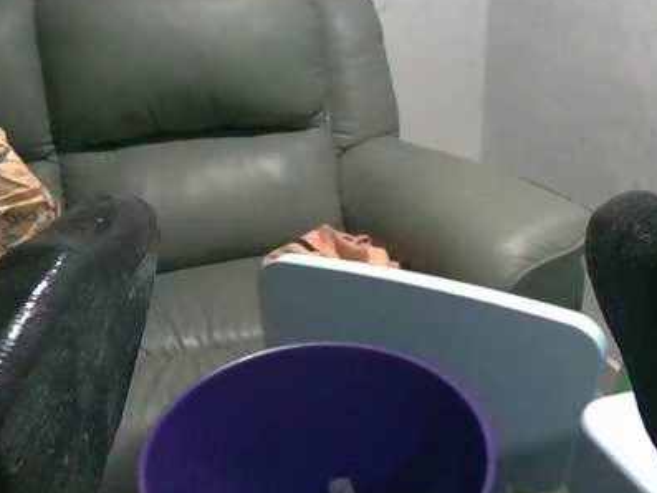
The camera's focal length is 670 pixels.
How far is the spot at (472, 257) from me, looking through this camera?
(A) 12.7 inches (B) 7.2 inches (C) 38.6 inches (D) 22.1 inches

(C) 38.6 inches

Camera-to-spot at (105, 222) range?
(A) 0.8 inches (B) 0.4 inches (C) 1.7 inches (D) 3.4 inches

(D) 3.4 inches

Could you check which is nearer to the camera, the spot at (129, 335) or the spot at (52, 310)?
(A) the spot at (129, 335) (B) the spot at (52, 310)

(B) the spot at (52, 310)

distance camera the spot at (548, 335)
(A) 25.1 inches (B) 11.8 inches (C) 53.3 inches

(A) 25.1 inches

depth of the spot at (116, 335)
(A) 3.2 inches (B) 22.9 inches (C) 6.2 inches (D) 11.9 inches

(A) 3.2 inches

